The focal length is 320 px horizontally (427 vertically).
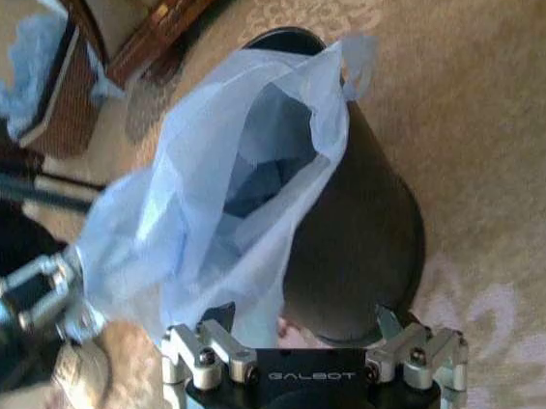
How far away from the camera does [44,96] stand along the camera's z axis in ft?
4.346

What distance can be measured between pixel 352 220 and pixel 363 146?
56 millimetres

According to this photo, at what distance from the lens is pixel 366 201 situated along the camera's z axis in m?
0.307

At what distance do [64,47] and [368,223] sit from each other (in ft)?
5.101

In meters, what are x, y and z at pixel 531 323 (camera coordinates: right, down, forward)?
(0.286, 0.099, 0.331)

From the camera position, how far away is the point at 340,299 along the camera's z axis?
0.342 m

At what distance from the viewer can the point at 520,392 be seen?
321 millimetres

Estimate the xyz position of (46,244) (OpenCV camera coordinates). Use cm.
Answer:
(-60.2, 8.1, 85.4)

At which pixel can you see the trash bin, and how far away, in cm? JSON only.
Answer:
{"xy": [359, 253], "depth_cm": 31.9}

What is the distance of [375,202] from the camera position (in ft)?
1.047

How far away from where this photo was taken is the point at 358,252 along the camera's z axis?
12.54 inches

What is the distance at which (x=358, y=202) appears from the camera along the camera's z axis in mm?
298

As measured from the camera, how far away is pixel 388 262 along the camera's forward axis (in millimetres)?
357

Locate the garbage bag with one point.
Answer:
(215, 196)
